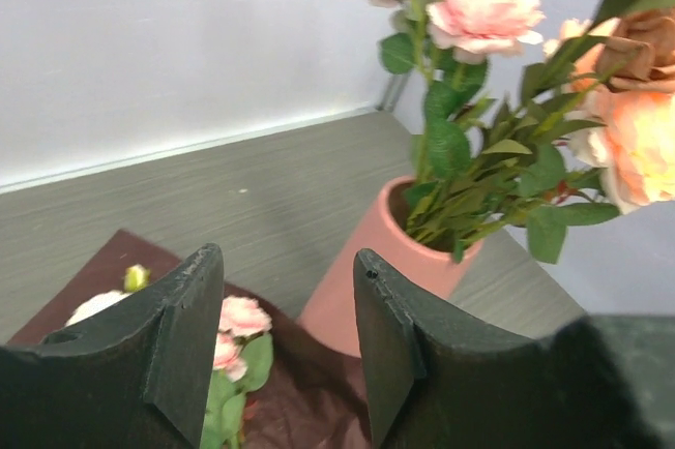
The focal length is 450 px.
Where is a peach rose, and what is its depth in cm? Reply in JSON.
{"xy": [661, 146], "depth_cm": 21.0}
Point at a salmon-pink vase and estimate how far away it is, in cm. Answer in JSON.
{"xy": [427, 265], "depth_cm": 32.7}
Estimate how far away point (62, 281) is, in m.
0.532
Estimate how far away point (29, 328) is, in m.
0.485
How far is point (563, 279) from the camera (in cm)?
72.0
